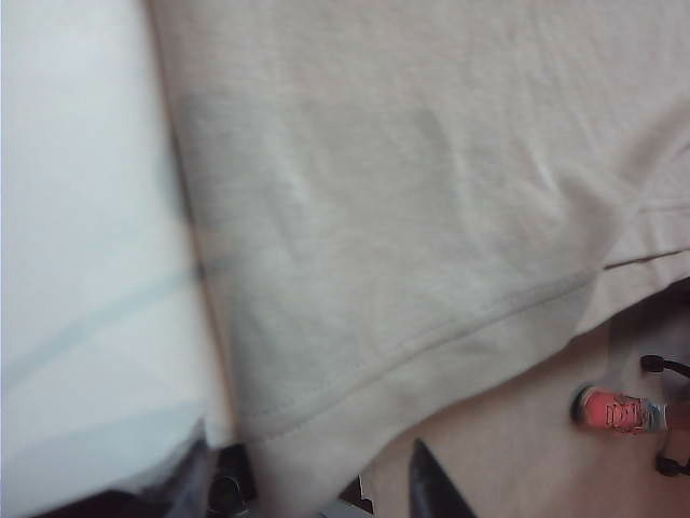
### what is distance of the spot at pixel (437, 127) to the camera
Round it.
15 cm.

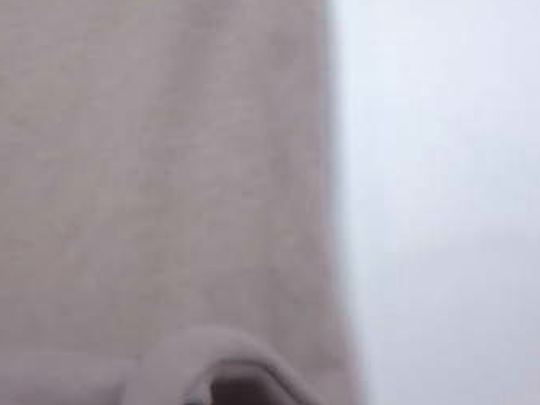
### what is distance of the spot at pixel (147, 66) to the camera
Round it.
21 cm.

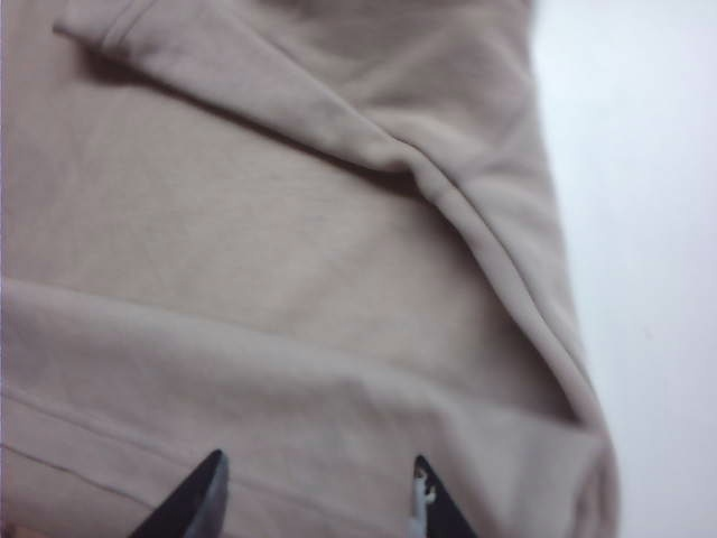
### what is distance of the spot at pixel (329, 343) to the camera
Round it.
18 cm.

